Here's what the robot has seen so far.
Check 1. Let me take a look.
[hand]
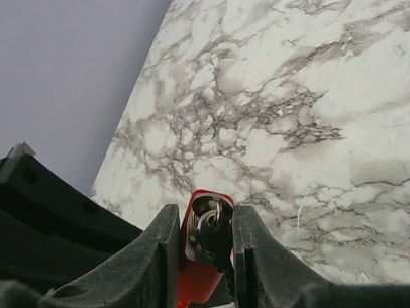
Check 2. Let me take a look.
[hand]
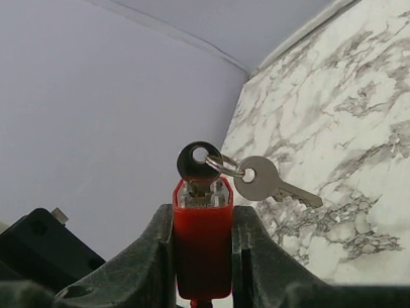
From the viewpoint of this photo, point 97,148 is 801 millimetres away.
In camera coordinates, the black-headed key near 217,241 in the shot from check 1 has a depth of 152 millimetres.
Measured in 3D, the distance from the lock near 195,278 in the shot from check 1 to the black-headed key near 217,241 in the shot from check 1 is 17 millimetres.
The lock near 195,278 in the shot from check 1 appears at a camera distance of 151 millimetres.
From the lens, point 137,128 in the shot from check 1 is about 696 millimetres away.
